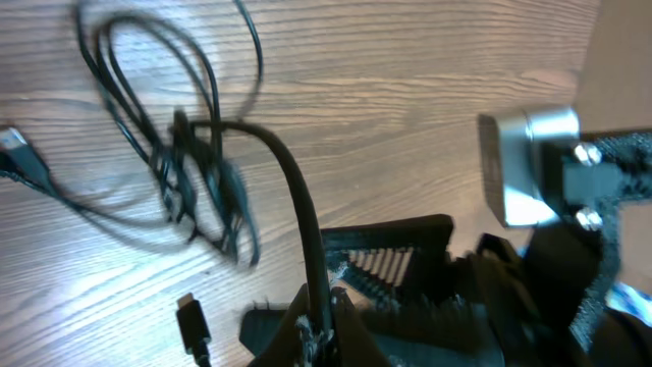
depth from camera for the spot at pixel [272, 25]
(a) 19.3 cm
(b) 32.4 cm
b
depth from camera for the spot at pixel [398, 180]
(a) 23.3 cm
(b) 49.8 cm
b
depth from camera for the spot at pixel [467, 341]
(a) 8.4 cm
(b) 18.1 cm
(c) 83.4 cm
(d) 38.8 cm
a
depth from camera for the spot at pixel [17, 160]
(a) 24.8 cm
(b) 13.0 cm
a
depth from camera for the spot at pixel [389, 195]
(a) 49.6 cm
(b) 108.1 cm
a
